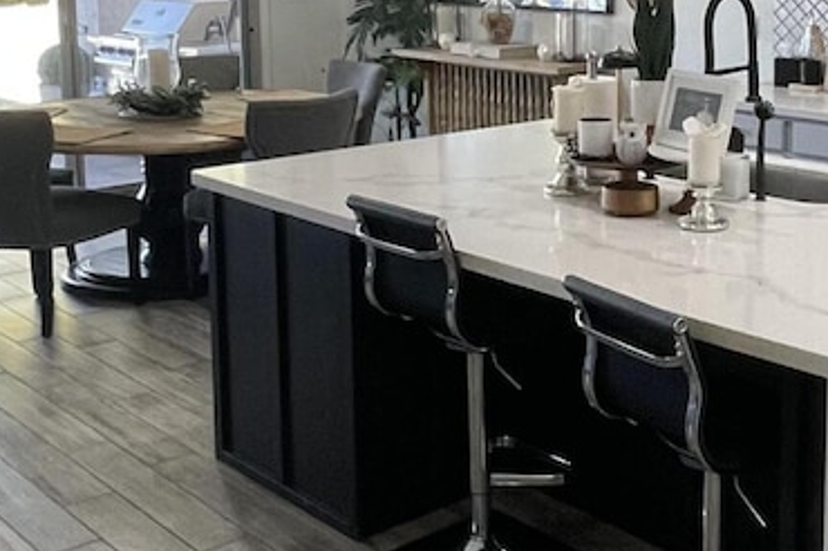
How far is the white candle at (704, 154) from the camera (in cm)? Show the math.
Opposite edges: (696, 119), (697, 190)
Physical size ≈ 16.7 cm
Apparent size = √((697 - 696)² + (190 - 119)²) = 71 px
Focal length ≈ 1320 px
Distance = focal length · physical size / apparent size = 1320 · 16.7 / 71 = 310.5 cm
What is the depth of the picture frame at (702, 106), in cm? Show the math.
Opposite edges: (683, 72), (683, 163)
Physical size ≈ 22.9 cm
Apparent size = 163 - 72 = 91 px
Distance = focal length · physical size / apparent size = 1320 · 22.9 / 91 = 332.2 cm
